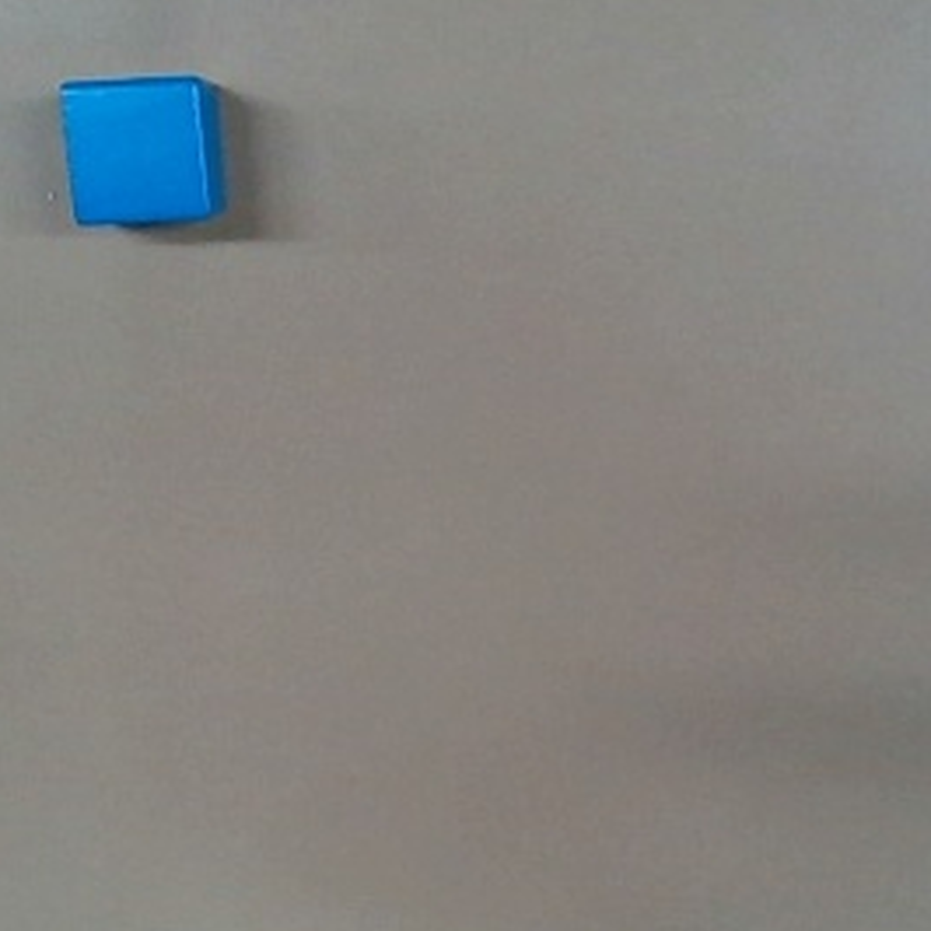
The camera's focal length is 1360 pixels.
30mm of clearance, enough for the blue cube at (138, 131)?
no

